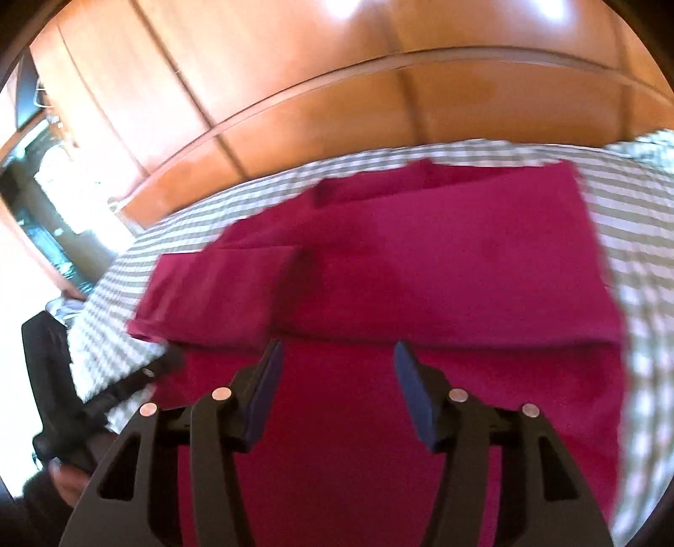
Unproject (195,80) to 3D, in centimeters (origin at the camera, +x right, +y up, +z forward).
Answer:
(-28.1, 39.8, 34.4)

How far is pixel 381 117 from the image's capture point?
0.337 meters

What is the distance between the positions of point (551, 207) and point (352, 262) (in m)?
0.169

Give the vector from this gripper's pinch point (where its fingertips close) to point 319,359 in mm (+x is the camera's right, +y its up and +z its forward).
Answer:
(-13, -18, 43)

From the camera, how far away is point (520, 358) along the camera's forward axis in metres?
0.118

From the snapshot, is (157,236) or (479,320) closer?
(479,320)

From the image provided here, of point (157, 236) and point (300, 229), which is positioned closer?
point (300, 229)

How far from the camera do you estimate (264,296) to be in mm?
208

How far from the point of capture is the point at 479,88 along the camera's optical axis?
0.242m

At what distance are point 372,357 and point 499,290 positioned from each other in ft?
0.302

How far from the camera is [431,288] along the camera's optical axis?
16.2cm

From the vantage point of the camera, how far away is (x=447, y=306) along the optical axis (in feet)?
0.496

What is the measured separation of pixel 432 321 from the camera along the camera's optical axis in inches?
5.97

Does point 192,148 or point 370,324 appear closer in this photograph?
point 370,324

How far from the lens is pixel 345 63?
0.276m

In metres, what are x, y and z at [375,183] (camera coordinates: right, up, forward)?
(0.043, 0.107, 0.272)

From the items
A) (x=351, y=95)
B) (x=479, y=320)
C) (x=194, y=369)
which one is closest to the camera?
(x=479, y=320)

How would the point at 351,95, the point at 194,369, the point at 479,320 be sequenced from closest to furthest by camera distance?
the point at 479,320, the point at 194,369, the point at 351,95

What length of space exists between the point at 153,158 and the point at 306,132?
479mm

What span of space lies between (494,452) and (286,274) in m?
0.197

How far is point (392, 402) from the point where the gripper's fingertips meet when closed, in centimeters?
4.8

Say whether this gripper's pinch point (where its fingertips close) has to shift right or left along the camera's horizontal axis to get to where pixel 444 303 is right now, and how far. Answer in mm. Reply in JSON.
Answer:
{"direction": "right", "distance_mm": 67}

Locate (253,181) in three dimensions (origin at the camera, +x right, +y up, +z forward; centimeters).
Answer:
(-15.9, 19.1, 45.9)

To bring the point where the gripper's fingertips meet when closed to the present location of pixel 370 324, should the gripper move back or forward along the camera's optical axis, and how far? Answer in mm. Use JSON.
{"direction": "forward", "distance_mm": 41}

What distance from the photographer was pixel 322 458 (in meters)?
0.129

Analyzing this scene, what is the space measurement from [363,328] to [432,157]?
252 mm

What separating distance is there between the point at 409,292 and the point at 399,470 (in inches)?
4.44
